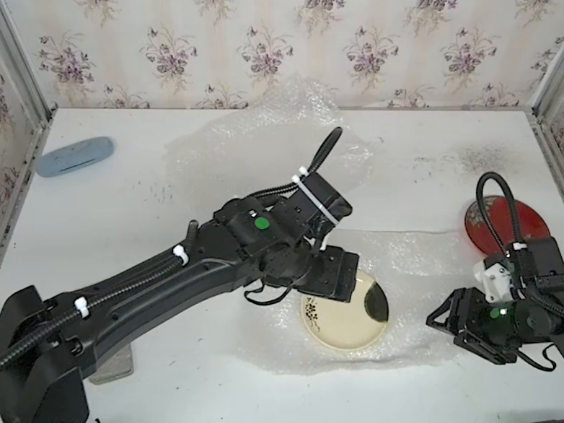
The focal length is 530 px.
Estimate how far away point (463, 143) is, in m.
1.171
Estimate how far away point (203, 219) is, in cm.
102.7
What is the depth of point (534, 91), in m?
1.244
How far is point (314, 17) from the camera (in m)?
1.094
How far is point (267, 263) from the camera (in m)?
0.541
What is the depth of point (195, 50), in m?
1.144
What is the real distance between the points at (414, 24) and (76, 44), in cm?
71.8
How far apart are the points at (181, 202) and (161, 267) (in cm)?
57.7
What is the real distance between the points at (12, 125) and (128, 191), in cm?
30.6
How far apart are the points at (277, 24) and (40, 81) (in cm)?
54.2
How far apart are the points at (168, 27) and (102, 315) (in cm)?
77.9
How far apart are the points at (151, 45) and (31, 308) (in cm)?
79.3
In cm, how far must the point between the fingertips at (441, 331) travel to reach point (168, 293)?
50.2
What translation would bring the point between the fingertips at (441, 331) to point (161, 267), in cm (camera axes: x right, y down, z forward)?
-35.8, -16.3, -32.1
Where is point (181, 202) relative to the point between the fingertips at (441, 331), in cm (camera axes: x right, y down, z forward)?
-44.5, -17.8, 24.9
